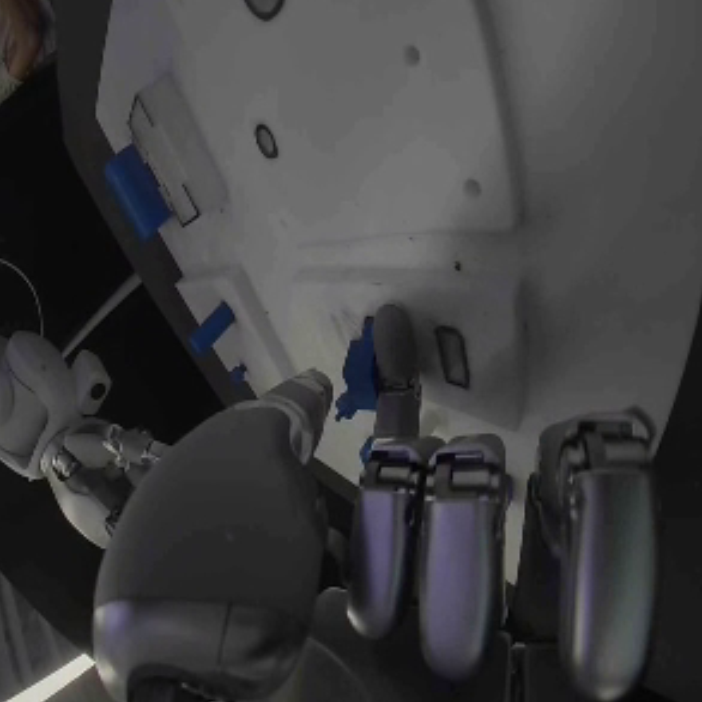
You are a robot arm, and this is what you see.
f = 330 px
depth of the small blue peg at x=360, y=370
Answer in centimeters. 13.4 centimeters
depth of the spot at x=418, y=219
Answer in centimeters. 10.0 centimeters
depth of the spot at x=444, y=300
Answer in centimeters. 11.2 centimeters
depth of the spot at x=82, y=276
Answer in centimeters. 111.0 centimeters
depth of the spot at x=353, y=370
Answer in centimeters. 13.5 centimeters
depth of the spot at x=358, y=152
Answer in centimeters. 9.9 centimeters
